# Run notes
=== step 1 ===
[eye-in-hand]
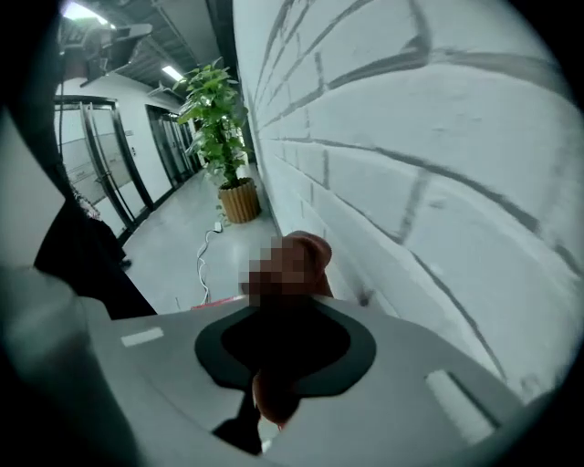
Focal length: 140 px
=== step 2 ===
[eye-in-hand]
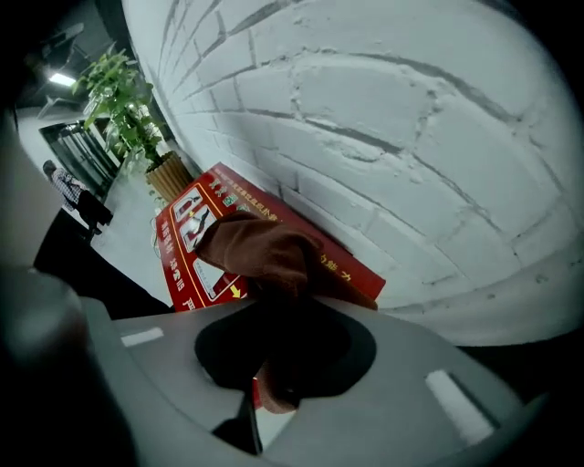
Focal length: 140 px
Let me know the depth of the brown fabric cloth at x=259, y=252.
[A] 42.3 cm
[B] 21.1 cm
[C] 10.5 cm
C
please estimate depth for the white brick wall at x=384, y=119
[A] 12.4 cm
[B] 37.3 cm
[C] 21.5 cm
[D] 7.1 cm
D
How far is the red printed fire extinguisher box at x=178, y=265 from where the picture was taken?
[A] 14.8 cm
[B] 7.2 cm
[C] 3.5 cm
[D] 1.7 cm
A
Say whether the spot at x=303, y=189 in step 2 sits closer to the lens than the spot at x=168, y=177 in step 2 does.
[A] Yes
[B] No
A
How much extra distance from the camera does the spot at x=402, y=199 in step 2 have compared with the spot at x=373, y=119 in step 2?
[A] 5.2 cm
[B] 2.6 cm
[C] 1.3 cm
B
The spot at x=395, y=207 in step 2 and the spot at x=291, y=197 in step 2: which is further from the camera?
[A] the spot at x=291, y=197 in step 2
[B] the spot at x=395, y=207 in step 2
A
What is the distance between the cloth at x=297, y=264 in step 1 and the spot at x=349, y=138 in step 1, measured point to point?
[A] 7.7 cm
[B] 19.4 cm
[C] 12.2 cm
C
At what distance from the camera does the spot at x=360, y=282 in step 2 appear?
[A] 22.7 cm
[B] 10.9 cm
B
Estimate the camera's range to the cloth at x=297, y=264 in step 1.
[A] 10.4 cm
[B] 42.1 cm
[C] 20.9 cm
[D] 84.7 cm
A
